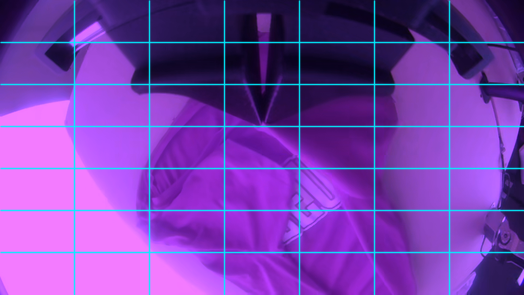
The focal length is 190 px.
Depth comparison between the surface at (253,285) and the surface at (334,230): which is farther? surface at (253,285)
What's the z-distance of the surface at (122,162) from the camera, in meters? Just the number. 0.264
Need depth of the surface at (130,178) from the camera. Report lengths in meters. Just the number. 0.271
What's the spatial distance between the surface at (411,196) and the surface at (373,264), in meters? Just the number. 0.112
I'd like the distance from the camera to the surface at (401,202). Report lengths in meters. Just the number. 0.214
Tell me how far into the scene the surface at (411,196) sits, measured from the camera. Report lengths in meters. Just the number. 0.209
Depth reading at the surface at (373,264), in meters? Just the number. 0.200
